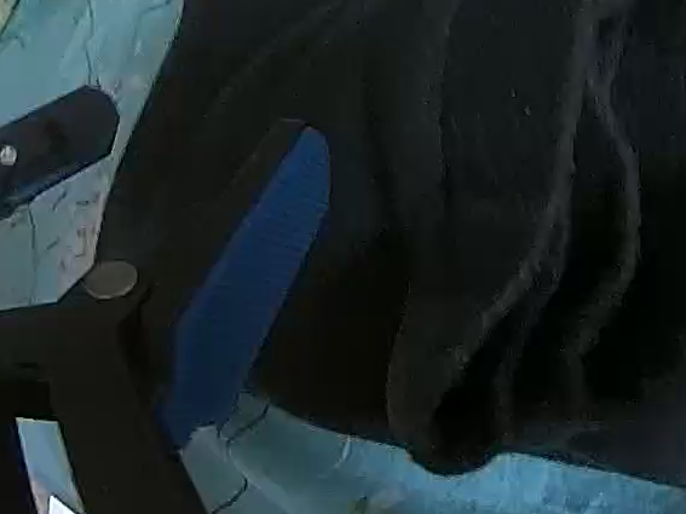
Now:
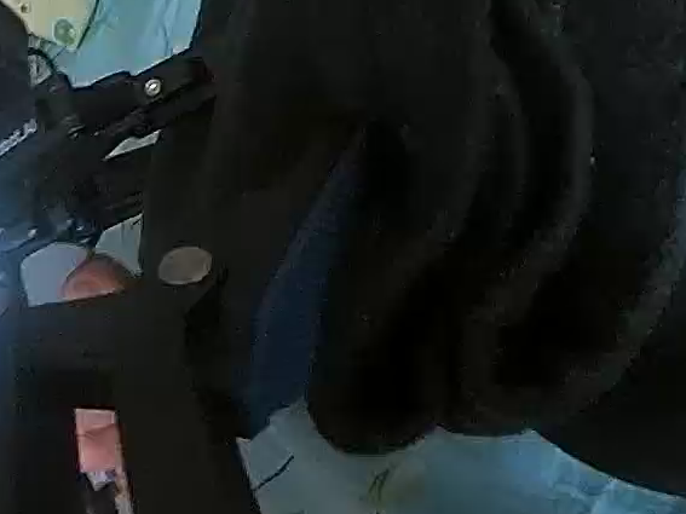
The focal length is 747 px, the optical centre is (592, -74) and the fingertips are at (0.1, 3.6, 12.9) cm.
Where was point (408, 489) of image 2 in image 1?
out of view
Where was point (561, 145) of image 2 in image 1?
[614, 210]
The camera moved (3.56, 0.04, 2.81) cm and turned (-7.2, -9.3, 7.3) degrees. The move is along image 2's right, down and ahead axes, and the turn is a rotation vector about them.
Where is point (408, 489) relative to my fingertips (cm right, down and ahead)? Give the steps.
Match in image 1: out of view, so can't triangulate
Depth: about 14.2 cm
Right of the camera: about -4.6 cm
Down from the camera: about 14.0 cm
From the fingertips = (right, down, depth) - fingertips = (-4.6, 14.0, 14.2) - (0.1, 3.6, 12.9) = (-4.7, 10.4, 1.3) cm
If I closed now, would that point be between the fingertips? no
